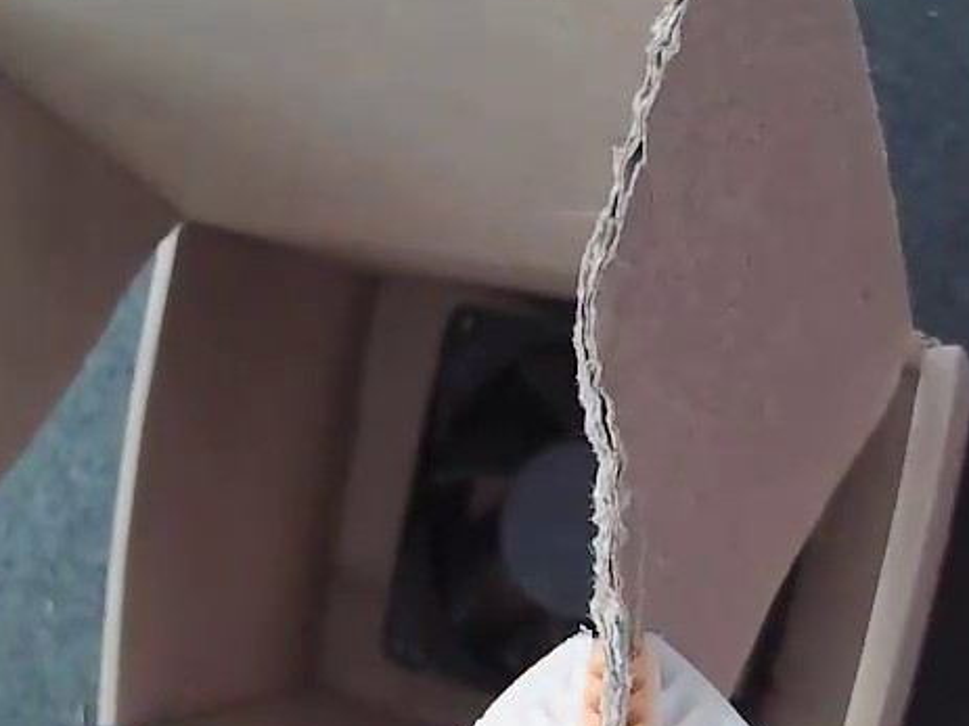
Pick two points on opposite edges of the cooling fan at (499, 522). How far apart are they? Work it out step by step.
Physical size: about 10.1 cm
Edges: (475, 684), (533, 310)
Apparent size = sqrt((533 - 475)^2 + (684 - 310)^2) = 378 px
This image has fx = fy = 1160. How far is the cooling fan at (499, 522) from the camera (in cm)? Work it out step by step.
Distance = focal length * physical size / apparent size = 1160 * 10.1 / 378 = 31.0 cm
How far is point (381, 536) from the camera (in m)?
0.325
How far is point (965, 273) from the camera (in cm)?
27.3
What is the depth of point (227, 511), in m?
0.291
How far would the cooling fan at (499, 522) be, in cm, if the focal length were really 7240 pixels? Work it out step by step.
Distance = focal length * physical size / apparent size = 7240 * 10.1 / 378 = 193.4 cm
